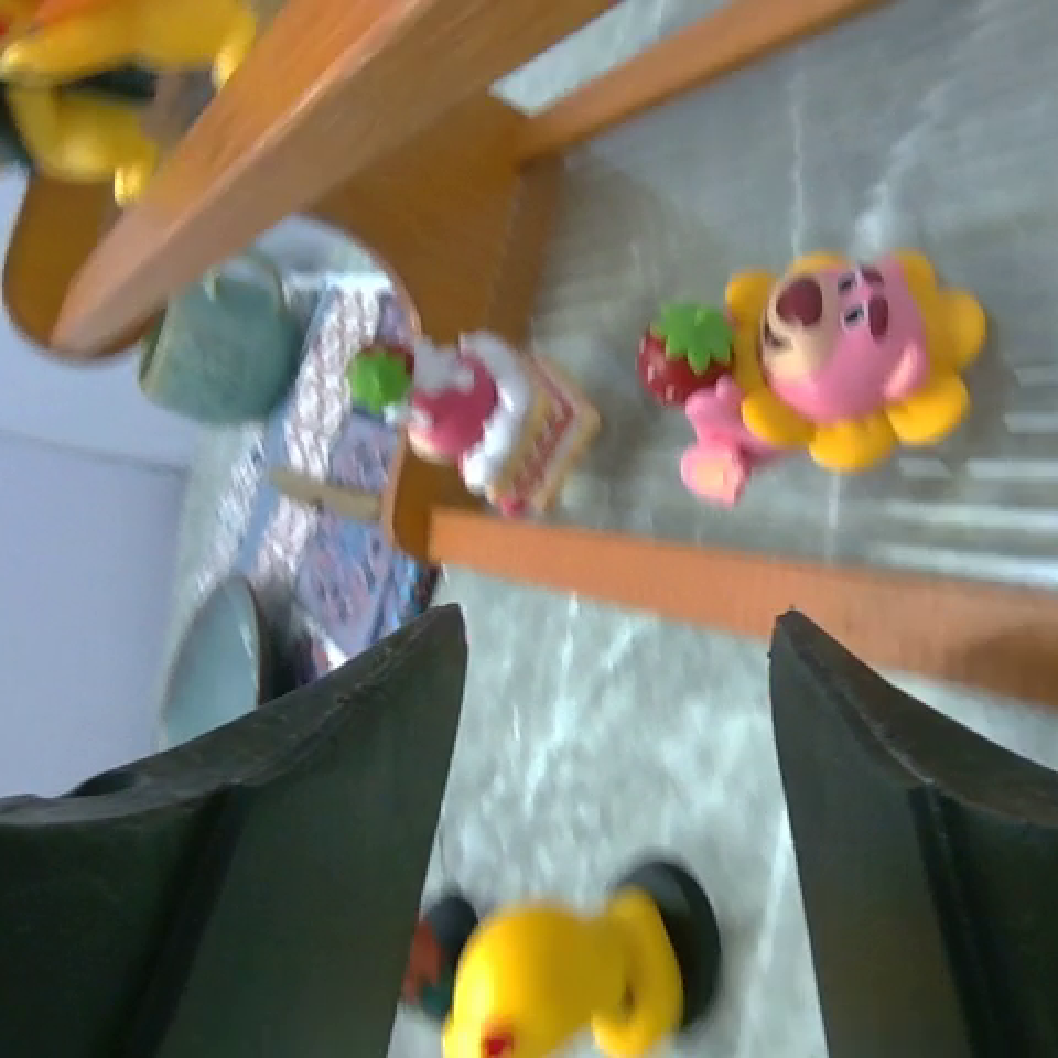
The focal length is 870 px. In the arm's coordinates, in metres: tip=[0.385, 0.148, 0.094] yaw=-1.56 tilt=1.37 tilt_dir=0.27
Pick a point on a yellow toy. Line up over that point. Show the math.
Yellow toy: pixel (629, 970)
Where the gripper would land: (903, 689)
Offset right in the image ≈ -0.071 m
Offset up in the image ≈ -0.062 m
Image right, in the arm's axes = (cos(yaw), sin(yaw)) = (cos(-1.56), sin(-1.56)) = (0.011, -1.000)
Image up, in the arm's axes = (-sin(yaw), cos(yaw)) = (1.000, 0.011)
Move = offset right × image right + offset up × image up = -0.071 × (0.011, -1.000) + (-0.062) × (1.000, 0.011) = (-0.063, 0.070) m
Goal = tip + move = (0.385, 0.148) + (-0.063, 0.070) = (0.322, 0.218) m
Distance to move = √((-0.063)² + 0.070²) = 0.094 m
Lined up before moving (within 0.02 m)? 0.094 ≥ 0.02, so no
